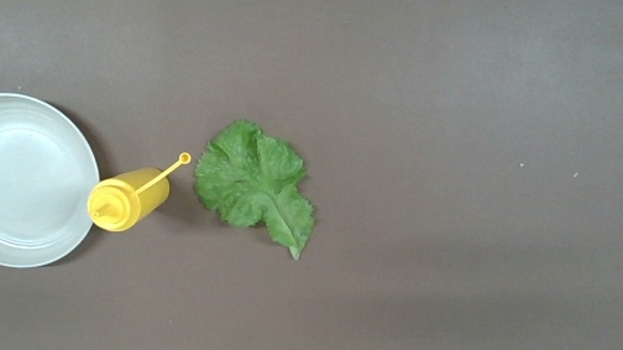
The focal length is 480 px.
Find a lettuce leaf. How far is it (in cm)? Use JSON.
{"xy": [249, 171], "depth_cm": 54.3}
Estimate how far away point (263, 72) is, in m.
0.53
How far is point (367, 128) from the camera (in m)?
0.54
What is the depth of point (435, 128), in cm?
54.2
